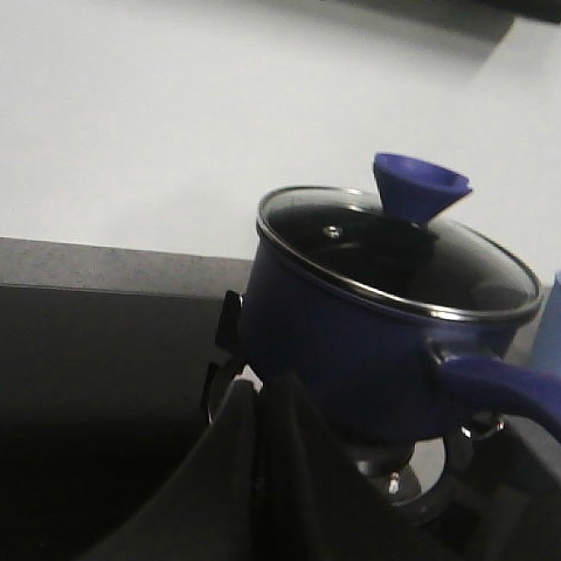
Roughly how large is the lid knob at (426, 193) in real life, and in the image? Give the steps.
True size ≈ 4.2 cm
Opposite edges: (376, 179), (454, 202)
Apparent size = √((454 − 376)² + (202 − 179)²) = 81 px
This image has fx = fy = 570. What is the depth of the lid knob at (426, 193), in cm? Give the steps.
Distance from the camera = focal length × true size / apparent size = 570 × 4.2 / 81 = 29.6 cm
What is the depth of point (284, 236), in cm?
30.2
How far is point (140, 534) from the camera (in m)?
0.064
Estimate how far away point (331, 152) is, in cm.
58.9
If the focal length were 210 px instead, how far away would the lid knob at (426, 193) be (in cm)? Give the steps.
Distance from the camera = focal length × true size / apparent size = 210 × 4.2 / 81 = 10.9 cm
